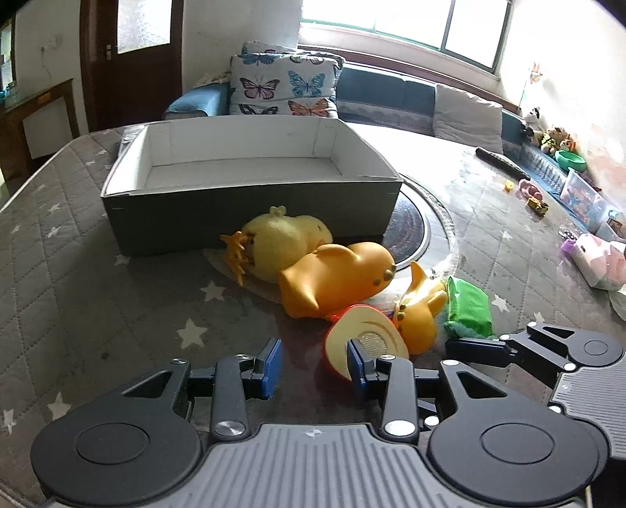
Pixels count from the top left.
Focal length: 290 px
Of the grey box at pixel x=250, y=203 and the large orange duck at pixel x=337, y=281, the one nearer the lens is the large orange duck.
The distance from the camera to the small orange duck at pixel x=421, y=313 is 7.8 inches.
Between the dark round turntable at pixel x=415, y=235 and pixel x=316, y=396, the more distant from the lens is the dark round turntable at pixel x=415, y=235.
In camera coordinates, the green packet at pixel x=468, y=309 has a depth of 8.4 inches.
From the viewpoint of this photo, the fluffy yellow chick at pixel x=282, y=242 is 8.4 inches away.
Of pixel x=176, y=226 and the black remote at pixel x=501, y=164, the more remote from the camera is the black remote at pixel x=501, y=164.
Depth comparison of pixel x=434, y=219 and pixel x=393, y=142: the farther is pixel x=393, y=142.
